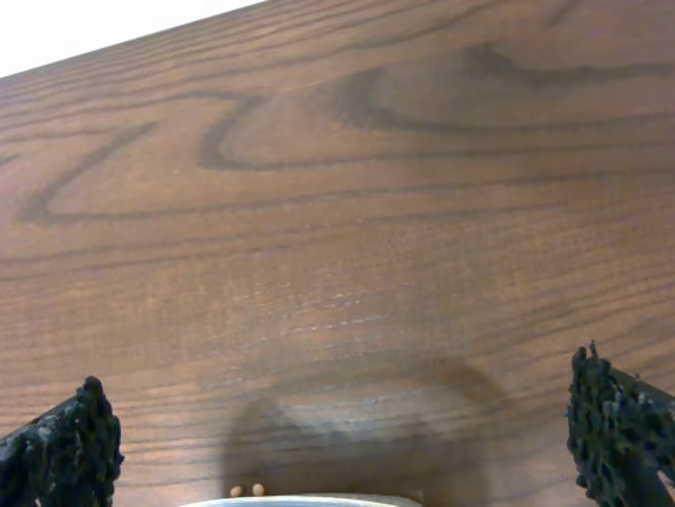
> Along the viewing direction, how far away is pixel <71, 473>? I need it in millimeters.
79 mm
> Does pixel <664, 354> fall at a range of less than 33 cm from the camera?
yes
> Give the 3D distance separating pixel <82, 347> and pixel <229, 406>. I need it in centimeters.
11 cm
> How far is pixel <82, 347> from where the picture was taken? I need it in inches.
11 in
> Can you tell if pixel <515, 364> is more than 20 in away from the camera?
no
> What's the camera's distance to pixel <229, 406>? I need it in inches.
10 in
